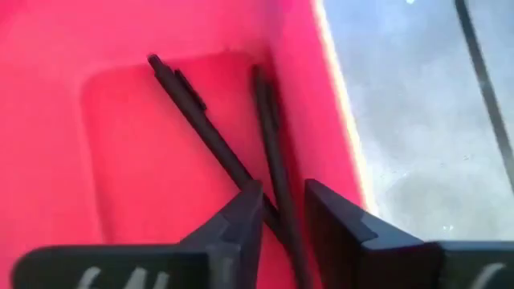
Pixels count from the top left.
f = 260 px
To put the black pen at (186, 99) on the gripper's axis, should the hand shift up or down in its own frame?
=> up
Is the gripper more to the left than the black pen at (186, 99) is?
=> no
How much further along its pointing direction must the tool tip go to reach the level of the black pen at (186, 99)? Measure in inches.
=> 2.2 inches
